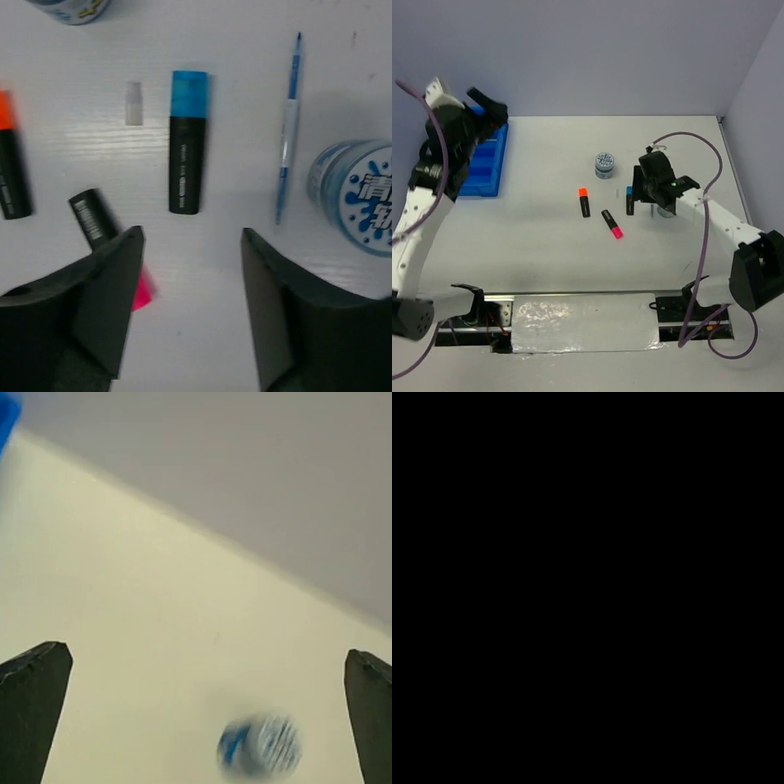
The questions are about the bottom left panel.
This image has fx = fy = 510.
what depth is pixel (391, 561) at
About 0.690 m
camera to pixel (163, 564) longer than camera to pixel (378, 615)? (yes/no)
No
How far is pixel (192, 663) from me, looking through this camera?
About 0.597 m
